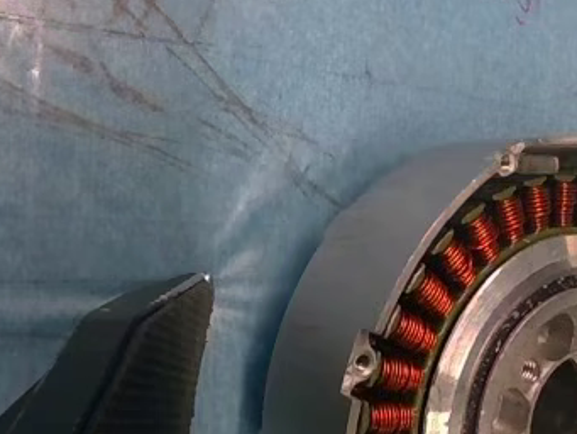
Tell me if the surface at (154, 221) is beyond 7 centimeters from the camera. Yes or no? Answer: Yes
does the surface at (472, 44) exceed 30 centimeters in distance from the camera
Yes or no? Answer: No
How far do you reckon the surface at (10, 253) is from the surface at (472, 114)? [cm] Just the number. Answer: 9.2
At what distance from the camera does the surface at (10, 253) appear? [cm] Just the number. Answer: 10.0
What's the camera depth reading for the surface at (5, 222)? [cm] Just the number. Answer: 9.9
